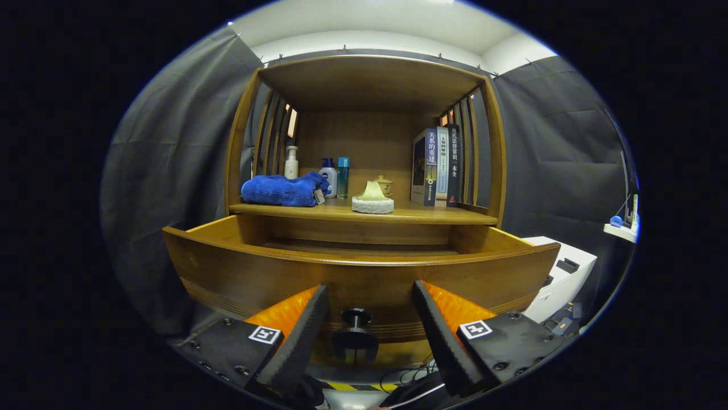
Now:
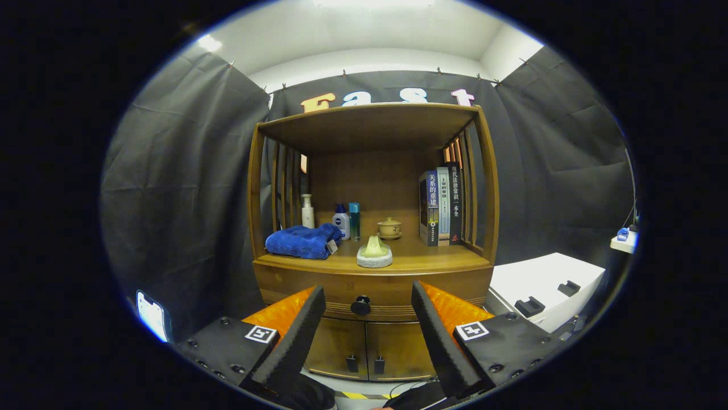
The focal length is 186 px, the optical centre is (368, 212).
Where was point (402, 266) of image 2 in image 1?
[403, 216]
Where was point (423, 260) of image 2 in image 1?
[425, 213]
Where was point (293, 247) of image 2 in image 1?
[274, 191]
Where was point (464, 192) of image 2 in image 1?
[463, 155]
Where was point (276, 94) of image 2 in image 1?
[271, 63]
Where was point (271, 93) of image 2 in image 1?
[266, 63]
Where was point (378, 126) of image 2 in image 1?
[383, 80]
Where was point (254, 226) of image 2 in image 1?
[233, 168]
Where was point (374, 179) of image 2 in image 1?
[366, 138]
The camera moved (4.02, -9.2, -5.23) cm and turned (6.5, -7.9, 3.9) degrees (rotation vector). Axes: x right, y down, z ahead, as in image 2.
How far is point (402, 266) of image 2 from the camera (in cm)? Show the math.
In image 1: (403, 216)
Lens distortion: too large to triangulate
Estimated depth ≈ 36.3 cm
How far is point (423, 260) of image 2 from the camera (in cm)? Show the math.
In image 1: (425, 213)
Lens distortion: too large to triangulate
Estimated depth ≈ 39.6 cm
